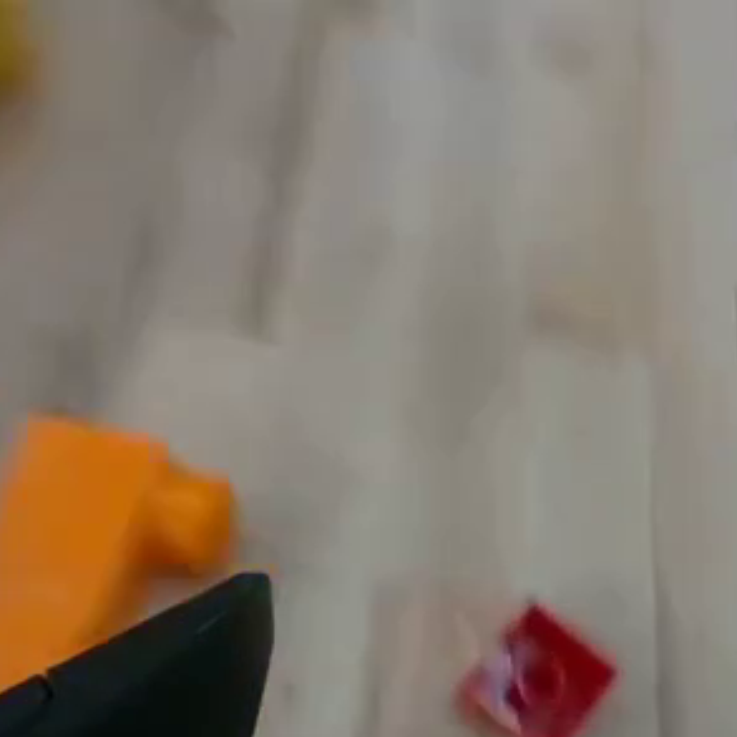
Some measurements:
Do you know how wide the red block @ [542, 677] is? Answer: Looks like 31 millimeters.
i need the depth for the orange block @ [56, 579] Answer: About 204 millimeters from the camera.
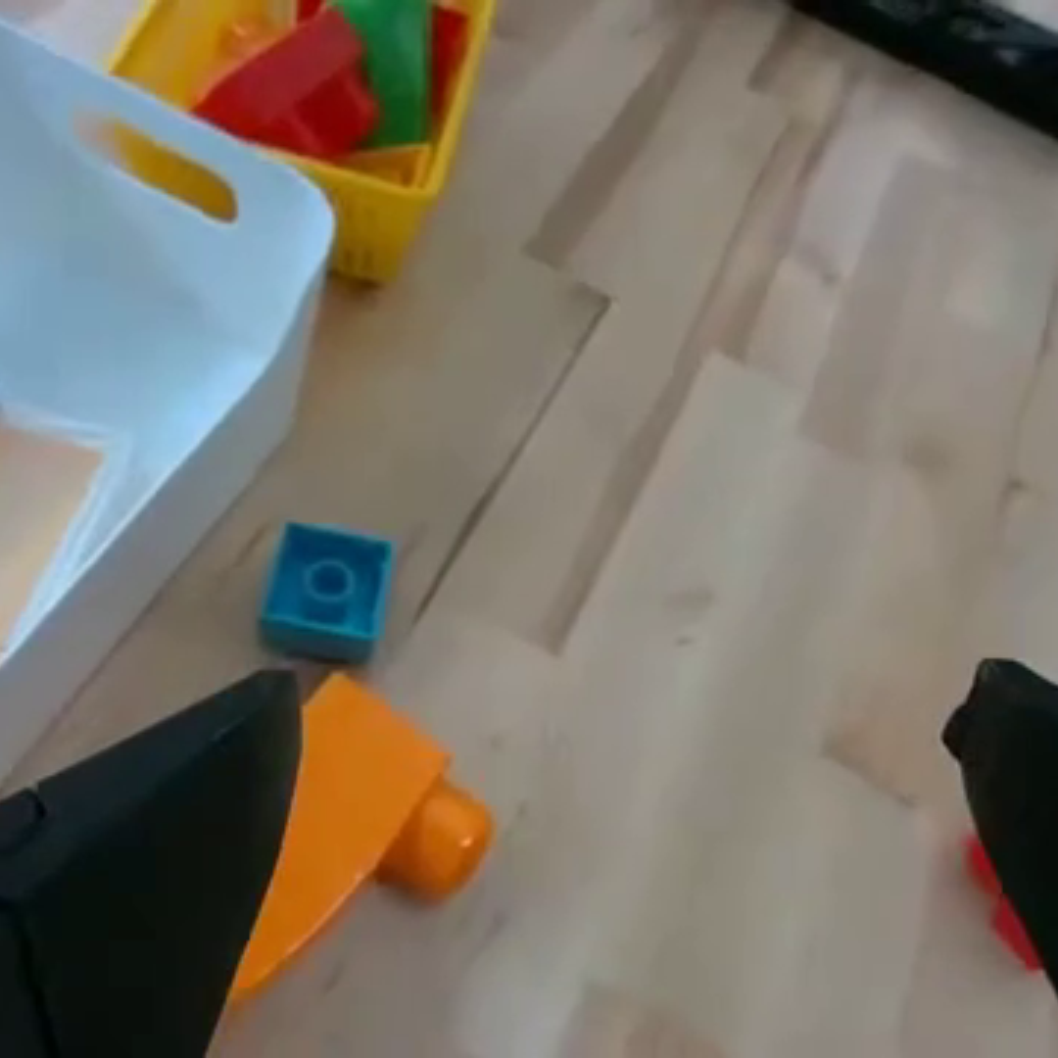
Do you know how wide the small blue block @ [327, 589] is? Answer: Looks like 33 millimeters.
i need the depth for the small blue block @ [327, 589] Answer: About 272 millimeters from the camera.
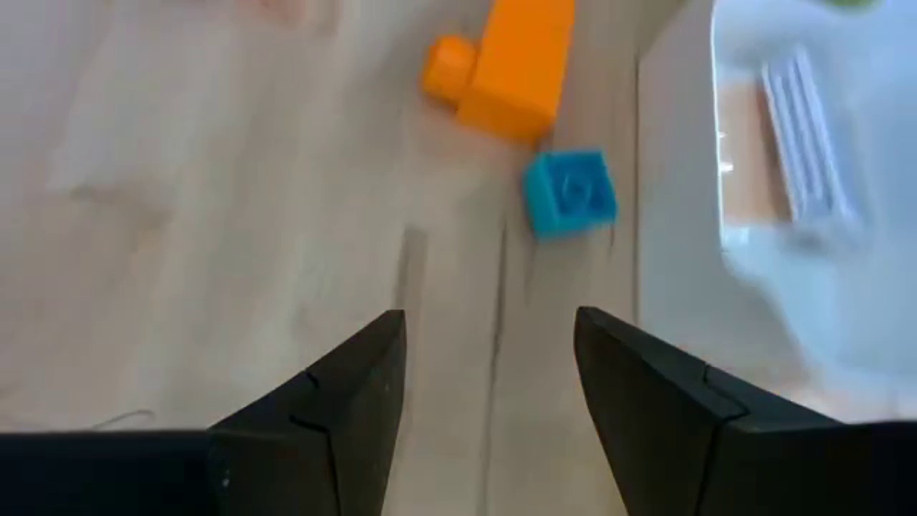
i need the depth for the small blue block @ [569, 189] Answer: About 200 millimeters from the camera.
